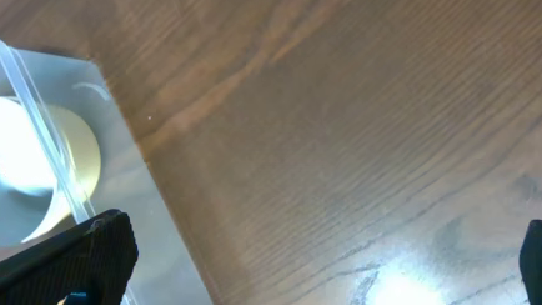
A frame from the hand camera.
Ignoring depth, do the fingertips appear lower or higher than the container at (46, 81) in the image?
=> The fingertips are lower in the image.
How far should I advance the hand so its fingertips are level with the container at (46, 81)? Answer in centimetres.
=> About 21.8 cm.
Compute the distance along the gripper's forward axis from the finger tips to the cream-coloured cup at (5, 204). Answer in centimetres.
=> 20.8 cm from the fingertips.
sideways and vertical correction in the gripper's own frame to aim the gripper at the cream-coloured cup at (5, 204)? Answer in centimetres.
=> You'd move 27.9 cm left and 15.7 cm down.
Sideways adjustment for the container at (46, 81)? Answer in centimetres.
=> My estimate is 21.6 cm left.
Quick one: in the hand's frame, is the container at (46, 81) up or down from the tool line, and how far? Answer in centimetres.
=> The gripper should go 4.5 cm down.
